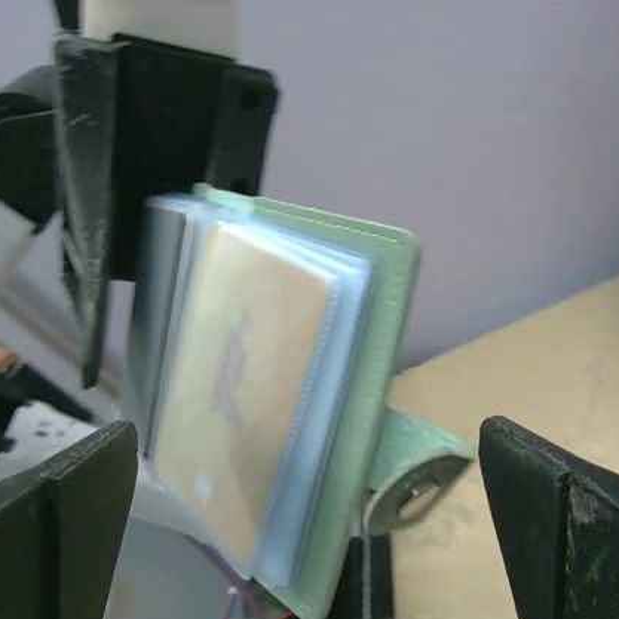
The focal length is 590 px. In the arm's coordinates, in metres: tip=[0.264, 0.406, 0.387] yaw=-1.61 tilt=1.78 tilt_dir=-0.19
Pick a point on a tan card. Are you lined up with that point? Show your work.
Tan card: pixel (230, 364)
Going straight down, the gripper lands at: (306, 425)
Offset right in the picture ~ -0.017 m
Offset up in the picture ~ 0.024 m
Picture right, in the arm's axes = (cos(yaw), sin(yaw)) = (cos(-1.61), sin(-1.61)) = (-0.039, -0.999)
Picture up, in the arm's axes = (-sin(yaw), cos(yaw)) = (0.999, -0.039)
Move = offset right * picture right + offset up * picture up = -0.017 * (-0.039, -0.999) + 0.024 * (0.999, -0.039) = (0.025, 0.016) m
Target = tip + move = (0.264, 0.406) + (0.025, 0.016) = (0.289, 0.422) m
Length of the move = sqrt(0.025**2 + 0.016**2) = 0.030 m
Lined up (within 0.02 m)? 0.030 >= 0.02, so no
